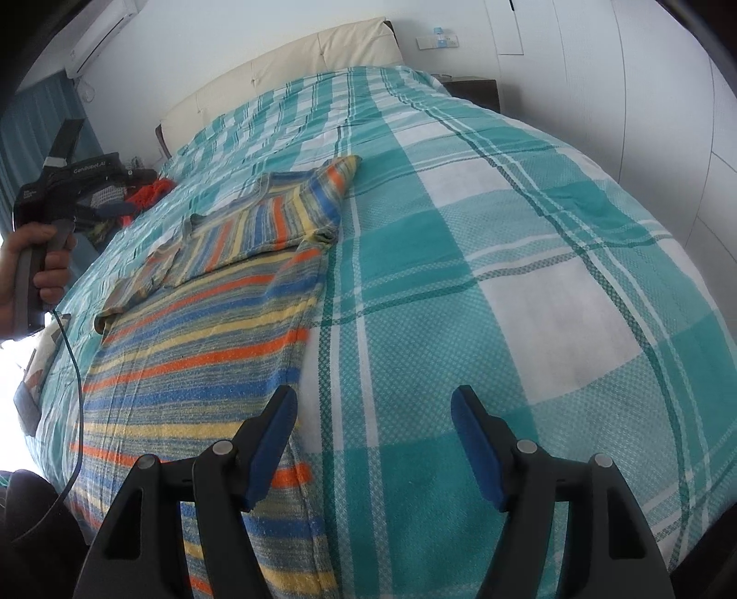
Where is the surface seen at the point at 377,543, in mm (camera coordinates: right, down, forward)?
(2, 94, 89)

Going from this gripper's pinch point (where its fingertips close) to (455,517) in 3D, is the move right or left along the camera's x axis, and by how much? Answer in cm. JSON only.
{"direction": "right", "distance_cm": 3.2}

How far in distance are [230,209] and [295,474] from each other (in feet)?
1.275

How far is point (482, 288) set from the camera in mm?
153

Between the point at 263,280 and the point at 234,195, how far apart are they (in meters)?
0.295

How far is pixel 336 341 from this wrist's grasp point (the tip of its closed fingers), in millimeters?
42

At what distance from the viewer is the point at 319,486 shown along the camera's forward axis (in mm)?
110

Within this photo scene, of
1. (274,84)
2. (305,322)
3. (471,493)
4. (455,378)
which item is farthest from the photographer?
(274,84)

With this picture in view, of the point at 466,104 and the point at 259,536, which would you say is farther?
the point at 466,104

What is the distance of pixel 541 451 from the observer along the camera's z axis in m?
0.065

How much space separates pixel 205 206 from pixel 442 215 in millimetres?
454

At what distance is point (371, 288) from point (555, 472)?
0.477 feet

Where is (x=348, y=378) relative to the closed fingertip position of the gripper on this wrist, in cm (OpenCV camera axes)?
(-1.3, -0.5, 1.2)

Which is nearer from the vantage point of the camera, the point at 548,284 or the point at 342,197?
the point at 548,284

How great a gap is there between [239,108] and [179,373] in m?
1.697

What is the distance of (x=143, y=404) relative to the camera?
0.549ft

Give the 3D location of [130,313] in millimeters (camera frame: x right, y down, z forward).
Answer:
(-330, -3, 282)

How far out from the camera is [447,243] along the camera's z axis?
0.606ft

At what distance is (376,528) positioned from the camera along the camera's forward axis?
0.094m

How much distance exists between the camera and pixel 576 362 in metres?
0.109

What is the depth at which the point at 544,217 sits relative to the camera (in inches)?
6.77

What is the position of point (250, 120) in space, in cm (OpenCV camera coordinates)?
(-62.4, -100.4, 110.2)

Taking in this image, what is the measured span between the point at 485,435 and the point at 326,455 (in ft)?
0.245

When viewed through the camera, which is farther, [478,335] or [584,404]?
[478,335]

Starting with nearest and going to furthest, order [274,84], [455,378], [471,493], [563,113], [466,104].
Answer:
[471,493], [455,378], [466,104], [563,113], [274,84]

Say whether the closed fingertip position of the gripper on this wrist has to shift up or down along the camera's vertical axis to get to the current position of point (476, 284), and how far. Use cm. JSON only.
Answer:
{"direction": "up", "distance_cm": 5.4}

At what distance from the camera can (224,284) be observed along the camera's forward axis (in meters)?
0.237
